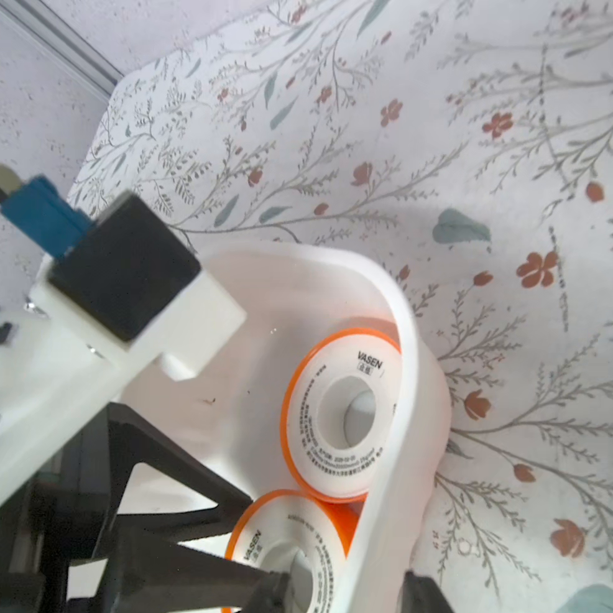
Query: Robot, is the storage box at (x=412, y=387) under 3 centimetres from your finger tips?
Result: No.
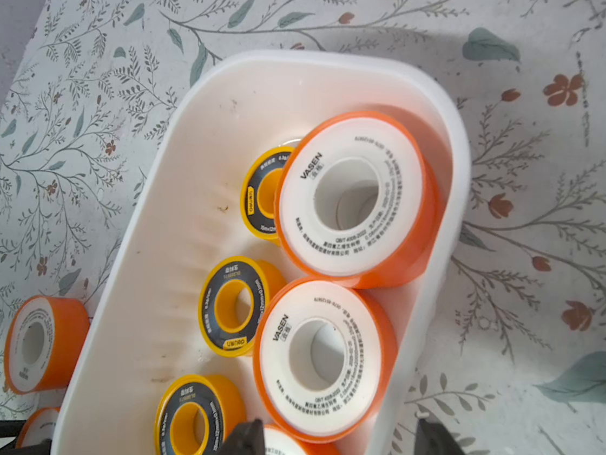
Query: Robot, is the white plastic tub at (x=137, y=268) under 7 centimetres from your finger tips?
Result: No.
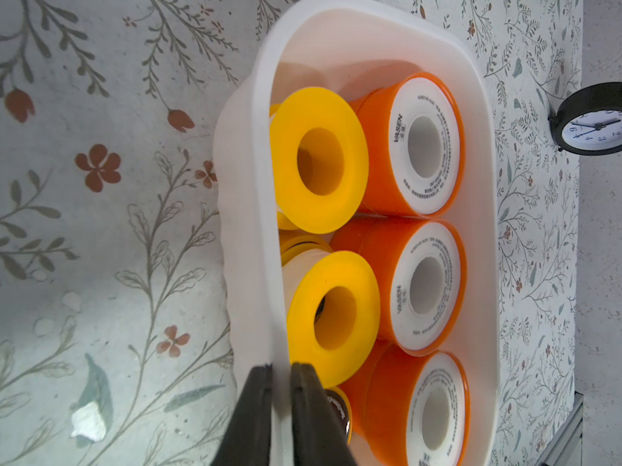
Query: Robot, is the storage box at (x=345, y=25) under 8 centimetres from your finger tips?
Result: No.
